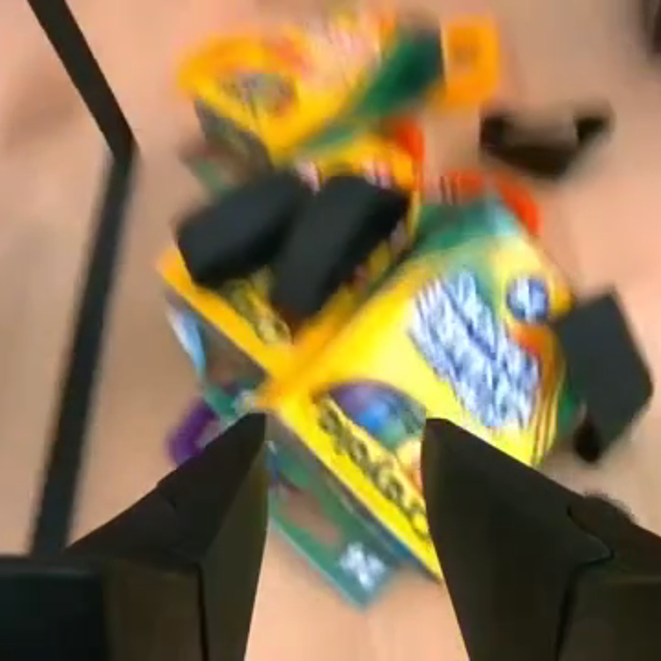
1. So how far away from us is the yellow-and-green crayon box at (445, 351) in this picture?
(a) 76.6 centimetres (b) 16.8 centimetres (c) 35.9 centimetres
(b)
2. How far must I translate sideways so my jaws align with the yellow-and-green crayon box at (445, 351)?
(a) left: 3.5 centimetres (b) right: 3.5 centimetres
(b)
